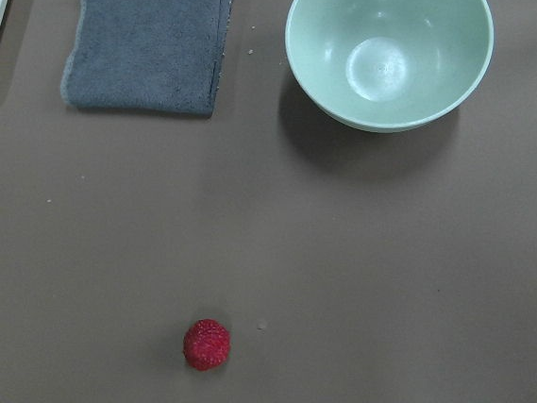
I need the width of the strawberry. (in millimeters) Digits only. 29
